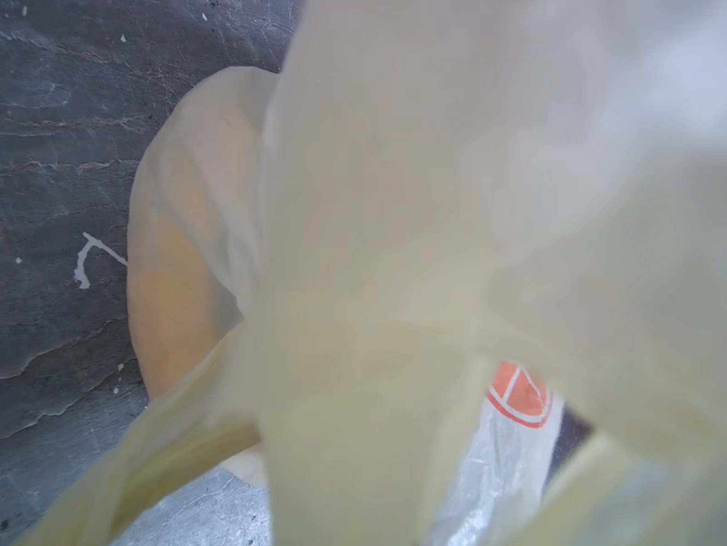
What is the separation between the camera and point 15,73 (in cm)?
13.2

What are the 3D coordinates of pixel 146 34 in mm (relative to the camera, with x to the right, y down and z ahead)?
(-131, -134, 171)

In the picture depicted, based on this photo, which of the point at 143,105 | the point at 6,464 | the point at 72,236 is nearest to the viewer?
the point at 6,464

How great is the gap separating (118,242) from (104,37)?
0.110m

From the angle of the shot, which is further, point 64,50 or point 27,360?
point 64,50

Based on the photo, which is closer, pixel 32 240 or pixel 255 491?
pixel 32 240

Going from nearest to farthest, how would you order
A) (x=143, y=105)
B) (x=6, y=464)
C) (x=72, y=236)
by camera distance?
1. (x=6, y=464)
2. (x=72, y=236)
3. (x=143, y=105)

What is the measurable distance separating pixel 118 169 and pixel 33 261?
55 millimetres

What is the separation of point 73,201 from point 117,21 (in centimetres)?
10.6

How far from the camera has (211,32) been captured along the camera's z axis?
198 millimetres

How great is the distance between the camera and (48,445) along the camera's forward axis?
0.399 ft

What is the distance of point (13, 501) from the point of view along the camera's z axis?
0.114m

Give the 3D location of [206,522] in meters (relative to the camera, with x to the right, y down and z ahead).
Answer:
(-0.078, 0.115, 0.151)

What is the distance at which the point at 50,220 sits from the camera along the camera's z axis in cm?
13.2

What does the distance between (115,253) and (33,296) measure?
0.034 m

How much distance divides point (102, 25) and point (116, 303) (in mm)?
146

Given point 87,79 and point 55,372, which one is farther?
point 87,79

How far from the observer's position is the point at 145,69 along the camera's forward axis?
0.552 ft

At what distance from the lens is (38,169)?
132 mm

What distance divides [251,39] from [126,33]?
82mm

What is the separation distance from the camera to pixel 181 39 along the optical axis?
0.604 ft

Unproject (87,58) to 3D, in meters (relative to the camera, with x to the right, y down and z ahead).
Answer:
(-0.148, -0.107, 0.151)

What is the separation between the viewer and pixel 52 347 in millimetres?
127
